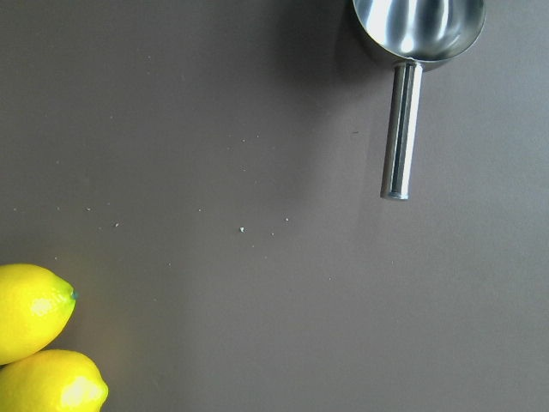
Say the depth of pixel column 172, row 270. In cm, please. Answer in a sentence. The camera sees pixel column 172, row 270 at a depth of 32.1cm.
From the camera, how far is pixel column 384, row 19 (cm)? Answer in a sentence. Pixel column 384, row 19 appears at a camera distance of 29.6cm.
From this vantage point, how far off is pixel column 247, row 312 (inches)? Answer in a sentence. The distance from the camera to pixel column 247, row 312 is 12.9in.
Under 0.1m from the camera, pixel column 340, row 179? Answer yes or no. No.
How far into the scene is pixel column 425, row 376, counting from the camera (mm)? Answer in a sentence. The range from the camera to pixel column 425, row 376 is 346mm.
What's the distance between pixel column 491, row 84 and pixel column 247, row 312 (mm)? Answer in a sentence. A straight line from pixel column 491, row 84 to pixel column 247, row 312 would be 276mm long.
